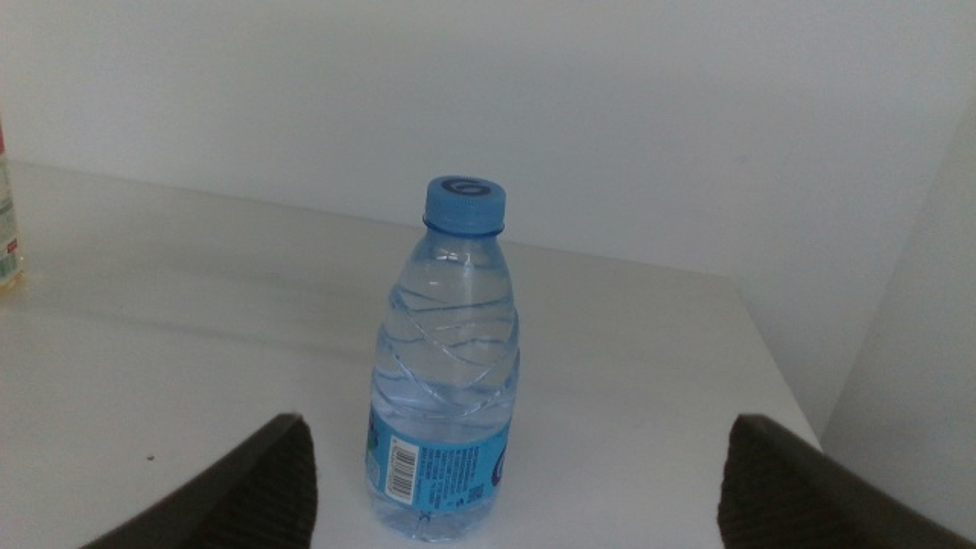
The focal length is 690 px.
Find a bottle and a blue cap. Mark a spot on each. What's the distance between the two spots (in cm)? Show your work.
Bottle: at (446, 371), depth ≈ 27.6 cm
Blue cap: at (465, 199), depth ≈ 26.6 cm
Difference across the image ≈ 6.8 cm
Depth difference = 27.6 - 26.6 = 1.0 cm
Distance = √(difference across the image² + depth difference²) = √(6.8² + 1.0²) = 6.9 cm
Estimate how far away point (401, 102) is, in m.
0.616
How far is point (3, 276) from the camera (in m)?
0.454
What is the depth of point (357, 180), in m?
0.651
